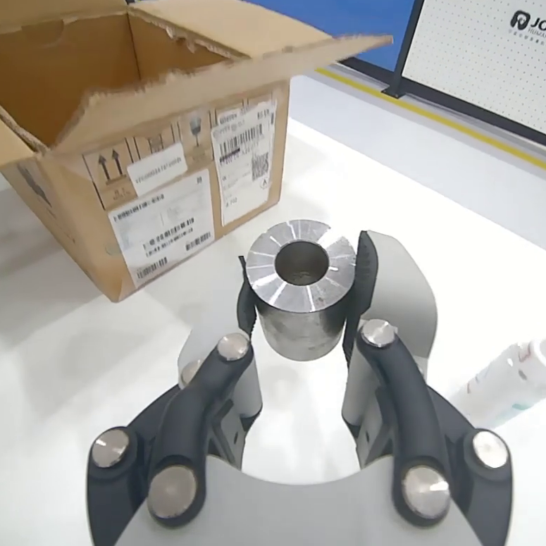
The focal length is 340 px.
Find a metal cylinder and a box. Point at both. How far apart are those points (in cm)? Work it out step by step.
Metal cylinder: pixel (301, 263), depth ≈ 12.2 cm
Box: pixel (139, 127), depth ≈ 22.8 cm
Gap across the image ≈ 14.4 cm
Depth gap = 22.8 - 12.2 = 10.6 cm
Distance = √(gap across the image² + depth gap²) = √(14.4² + 10.6²) = 17.9 cm
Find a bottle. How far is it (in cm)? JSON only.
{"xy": [527, 372], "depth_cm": 21.0}
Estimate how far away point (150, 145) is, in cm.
24.4
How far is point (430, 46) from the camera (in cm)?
213.2
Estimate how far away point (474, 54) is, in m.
2.02
